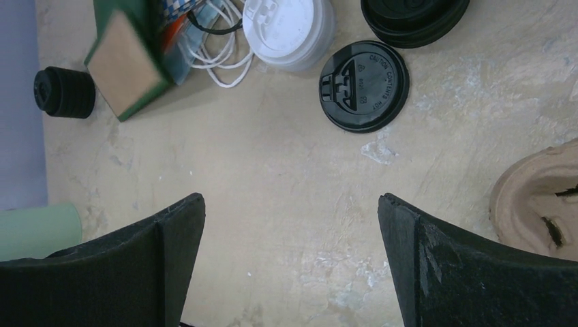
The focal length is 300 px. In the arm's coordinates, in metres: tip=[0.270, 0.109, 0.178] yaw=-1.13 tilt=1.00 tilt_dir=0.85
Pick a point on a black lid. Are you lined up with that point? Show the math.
Black lid: at (364, 81)
Going straight down, the gripper lands at: (382, 181)
Offset right in the picture ~ -0.012 m
Offset up in the picture ~ 0.096 m
Picture right, in the arm's axes = (cos(yaw), sin(yaw)) = (cos(-1.13), sin(-1.13)) = (0.427, -0.904)
Picture up, in the arm's axes = (-sin(yaw), cos(yaw)) = (0.904, 0.427)
Move = offset right * picture right + offset up * picture up = -0.012 * (0.427, -0.904) + 0.096 * (0.904, 0.427) = (0.082, 0.052) m
Target = tip + move = (0.270, 0.109) + (0.082, 0.052) = (0.352, 0.161) m
Length of the move = sqrt(0.082**2 + 0.052**2) = 0.097 m
Lined up (within 0.02 m)? 0.097 >= 0.02, so no
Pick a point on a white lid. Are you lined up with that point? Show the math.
White lid: at (277, 20)
Going straight down, the gripper lands at: (382, 181)
Offset right in the picture ~ -0.090 m
Offset up in the picture ~ 0.161 m
Picture right, in the arm's axes = (cos(yaw), sin(yaw)) = (cos(-1.13), sin(-1.13)) = (0.427, -0.904)
Picture up, in the arm's axes = (-sin(yaw), cos(yaw)) = (0.904, 0.427)
Move = offset right * picture right + offset up * picture up = -0.090 * (0.427, -0.904) + 0.161 * (0.904, 0.427) = (0.107, 0.150) m
Target = tip + move = (0.270, 0.109) + (0.107, 0.150) = (0.377, 0.259) m
Length of the move = sqrt(0.107**2 + 0.150**2) = 0.184 m
Lined up (within 0.02 m)? 0.184 >= 0.02, so no
